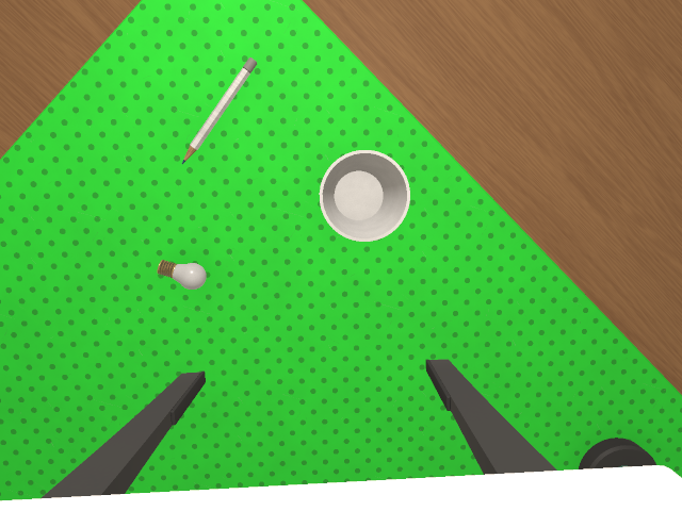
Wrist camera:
### Estimate the true distance between the bulb at <183, 274> and the surface at <29, 273>.
17.8 cm

### What depth would a depth sensor at the camera report for the cup at <364, 195>?
50.6 cm

### Find the depth of the pencil at <221, 108>.
48.2 cm

### How far apart, point to point, are the pencil at <221, 108> and the cup at <364, 195>?
17.8 cm

### distance camera the bulb at <183, 274>
48.6 cm

### What is the direct line distance between the surface at <288, 227> and the surface at <229, 273>?
8.4 cm

